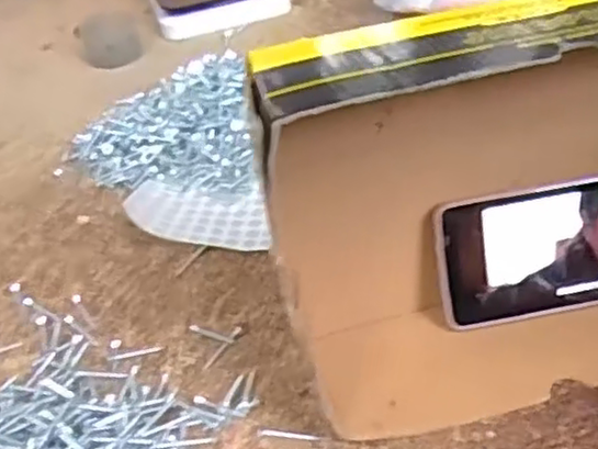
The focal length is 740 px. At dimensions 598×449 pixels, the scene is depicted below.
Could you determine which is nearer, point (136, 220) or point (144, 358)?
point (144, 358)

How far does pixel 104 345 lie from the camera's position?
1.563 ft

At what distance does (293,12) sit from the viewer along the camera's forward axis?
0.86m

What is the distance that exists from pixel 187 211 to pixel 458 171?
228 millimetres

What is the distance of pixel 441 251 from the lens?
42.4 centimetres

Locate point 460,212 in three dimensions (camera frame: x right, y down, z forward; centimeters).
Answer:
(9.1, -0.7, 41.7)

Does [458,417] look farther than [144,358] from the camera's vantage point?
No

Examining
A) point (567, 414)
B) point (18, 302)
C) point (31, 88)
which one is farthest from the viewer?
point (31, 88)

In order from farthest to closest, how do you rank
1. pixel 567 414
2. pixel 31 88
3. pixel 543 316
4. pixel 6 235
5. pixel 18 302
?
1. pixel 31 88
2. pixel 6 235
3. pixel 18 302
4. pixel 543 316
5. pixel 567 414

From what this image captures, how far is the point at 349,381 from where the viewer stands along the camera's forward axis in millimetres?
414

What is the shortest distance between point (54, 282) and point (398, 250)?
254 mm

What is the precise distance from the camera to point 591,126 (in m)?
0.42

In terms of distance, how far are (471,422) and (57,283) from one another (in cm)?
30.8

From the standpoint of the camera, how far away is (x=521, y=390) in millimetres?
403

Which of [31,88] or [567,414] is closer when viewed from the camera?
[567,414]

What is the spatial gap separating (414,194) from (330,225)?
53 mm

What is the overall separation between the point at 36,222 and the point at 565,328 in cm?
40.5

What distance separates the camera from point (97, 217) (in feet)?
1.95

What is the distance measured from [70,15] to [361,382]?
0.71 metres

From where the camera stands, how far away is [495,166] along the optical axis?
424mm

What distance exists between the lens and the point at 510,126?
0.41 metres

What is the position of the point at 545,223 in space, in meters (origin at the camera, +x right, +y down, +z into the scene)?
(0.143, -0.001, 0.423)

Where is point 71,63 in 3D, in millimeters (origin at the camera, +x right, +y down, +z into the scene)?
(-240, -170, 825)
